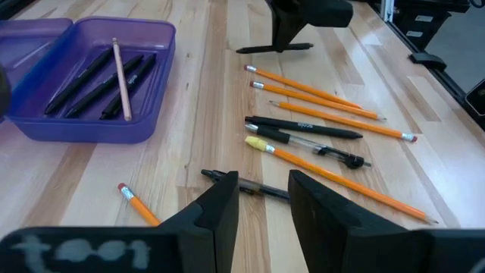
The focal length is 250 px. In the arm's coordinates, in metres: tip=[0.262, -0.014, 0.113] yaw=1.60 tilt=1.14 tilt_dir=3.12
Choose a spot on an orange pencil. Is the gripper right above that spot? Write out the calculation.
Orange pencil: pixel (290, 83)
Where the gripper would land: (241, 268)
Offset right in the image ≈ 0.066 m
Offset up in the image ≈ 0.246 m
Image right, in the arm's axes = (cos(yaw), sin(yaw)) = (cos(1.60), sin(1.60)) = (-0.029, 1.000)
Image up, in the arm's axes = (-sin(yaw), cos(yaw)) = (-1.000, -0.029)
Move = offset right * image right + offset up * image up = 0.066 * (-0.029, 1.000) + 0.246 * (-1.000, -0.029) = (-0.248, 0.059) m
New position = tip + move = (0.262, -0.014) + (-0.248, 0.059) = (0.014, 0.045) m
Distance to move = sqrt((-0.248)^2 + 0.059^2) = 0.255 m
Lined up (within 0.02 m)? 0.255 >= 0.02, so no
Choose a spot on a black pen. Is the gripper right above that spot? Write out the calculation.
Black pen: pixel (57, 101)
Where the gripper would land: (241, 268)
Offset right in the image ≈ -0.213 m
Offset up in the image ≈ 0.160 m
Image right, in the arm's axes = (cos(yaw), sin(yaw)) = (cos(1.60), sin(1.60)) = (-0.029, 1.000)
Image up, in the arm's axes = (-sin(yaw), cos(yaw)) = (-1.000, -0.029)
Move = offset right * image right + offset up * image up = -0.213 * (-0.029, 1.000) + 0.160 * (-1.000, -0.029) = (-0.154, -0.218) m
New position = tip + move = (0.262, -0.014) + (-0.154, -0.218) = (0.108, -0.232) m
Distance to move = sqrt((-0.154)^2 + (-0.218)^2) = 0.267 m
Lined up (within 0.02 m)? 0.267 >= 0.02, so no
